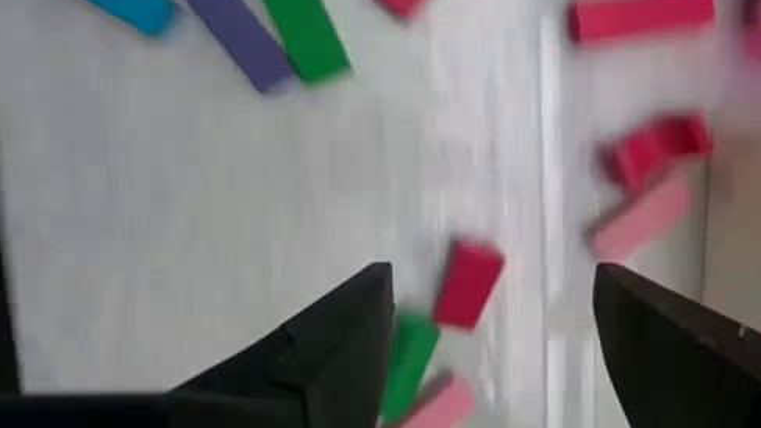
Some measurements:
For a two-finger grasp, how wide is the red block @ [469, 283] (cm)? 3.4 centimetres
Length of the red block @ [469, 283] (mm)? 60 millimetres
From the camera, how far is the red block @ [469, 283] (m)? 0.330 metres
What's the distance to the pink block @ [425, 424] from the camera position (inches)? 13.2 inches
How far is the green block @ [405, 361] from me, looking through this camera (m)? 0.326 metres
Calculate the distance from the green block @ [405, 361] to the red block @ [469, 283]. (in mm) 64 millimetres
